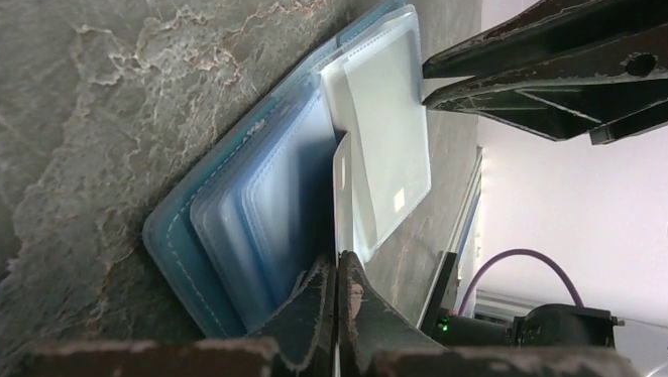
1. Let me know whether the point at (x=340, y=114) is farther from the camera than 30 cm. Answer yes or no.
No
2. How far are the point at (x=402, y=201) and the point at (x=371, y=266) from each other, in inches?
The point at (x=402, y=201) and the point at (x=371, y=266) sit about 1.7 in from each other.
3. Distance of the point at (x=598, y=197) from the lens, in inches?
The estimated depth of the point at (x=598, y=197) from the camera is 22.6 in.
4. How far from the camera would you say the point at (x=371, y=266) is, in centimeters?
Measured from the camera, the point at (x=371, y=266) is 23.8 cm away.
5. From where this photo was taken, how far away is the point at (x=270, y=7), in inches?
Seen from the camera, the point at (x=270, y=7) lies at a depth of 5.1 in.
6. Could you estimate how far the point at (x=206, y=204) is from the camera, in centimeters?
Looking through the camera, the point at (x=206, y=204) is about 9.9 cm away.
